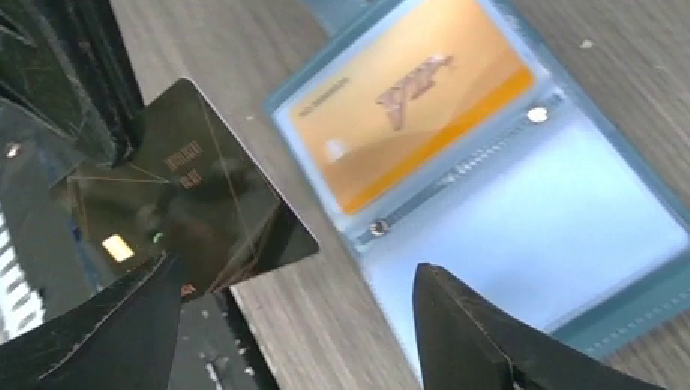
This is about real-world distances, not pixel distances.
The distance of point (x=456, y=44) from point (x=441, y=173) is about 4.8 cm.
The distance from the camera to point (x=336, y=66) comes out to 26.3 cm.
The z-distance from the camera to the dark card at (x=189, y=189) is 16.4 cm.
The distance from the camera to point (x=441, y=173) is 23.9 cm.
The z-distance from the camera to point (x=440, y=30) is 24.7 cm.
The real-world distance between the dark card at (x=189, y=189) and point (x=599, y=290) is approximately 12.7 cm.
